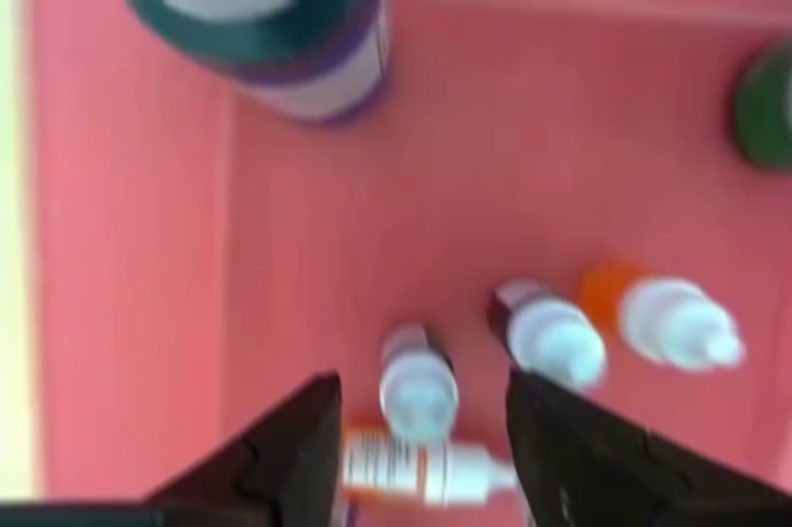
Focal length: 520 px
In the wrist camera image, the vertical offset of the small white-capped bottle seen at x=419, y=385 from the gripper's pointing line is 0.4 cm down.
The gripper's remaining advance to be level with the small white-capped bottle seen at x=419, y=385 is 0.6 cm.
